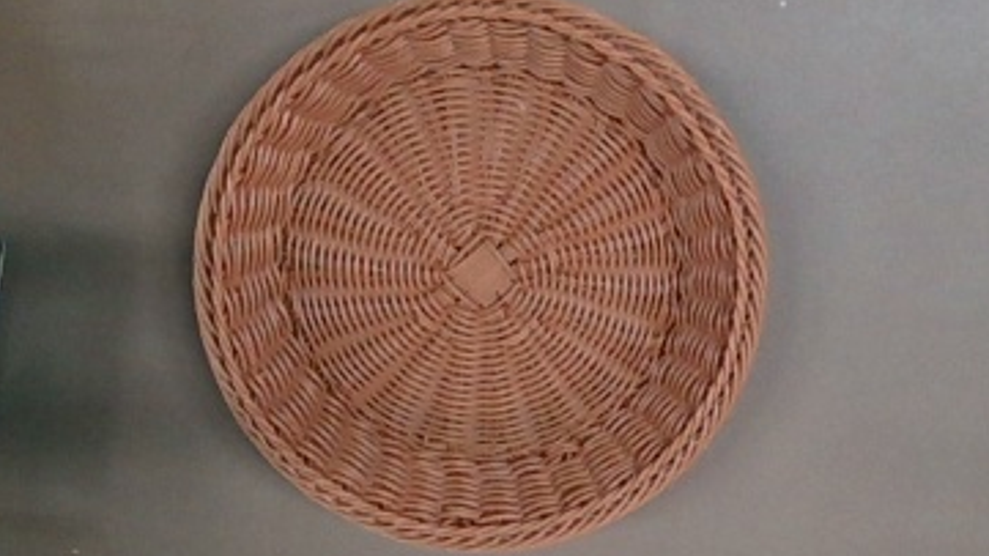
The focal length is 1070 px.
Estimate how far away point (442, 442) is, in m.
0.610
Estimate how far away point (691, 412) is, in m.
0.565
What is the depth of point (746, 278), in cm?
54.0
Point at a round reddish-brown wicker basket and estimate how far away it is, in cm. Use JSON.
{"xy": [480, 267], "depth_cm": 58.3}
